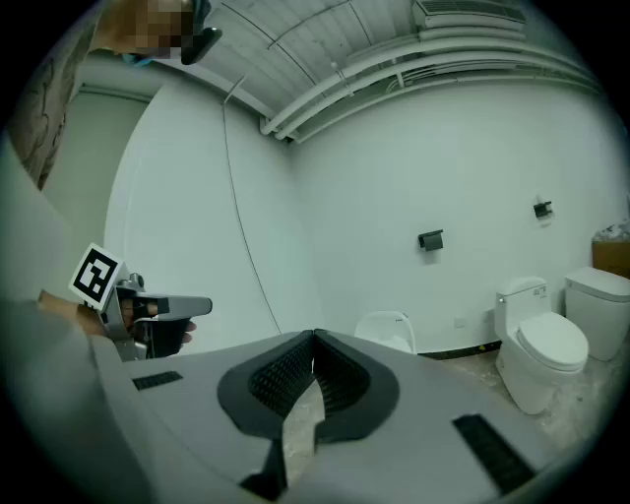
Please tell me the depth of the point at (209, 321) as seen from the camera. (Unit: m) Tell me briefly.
Somewhere near 0.67 meters.
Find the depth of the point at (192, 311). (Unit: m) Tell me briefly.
Maybe 0.16 meters.
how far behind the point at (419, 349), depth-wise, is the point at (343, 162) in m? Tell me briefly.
Around 0.33 meters deeper.
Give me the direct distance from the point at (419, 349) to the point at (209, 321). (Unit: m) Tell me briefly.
1.63 meters or so.
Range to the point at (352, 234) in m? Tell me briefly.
Maybe 1.35 meters.
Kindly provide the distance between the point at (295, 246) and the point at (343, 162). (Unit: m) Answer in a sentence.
That's roughly 0.98 meters.
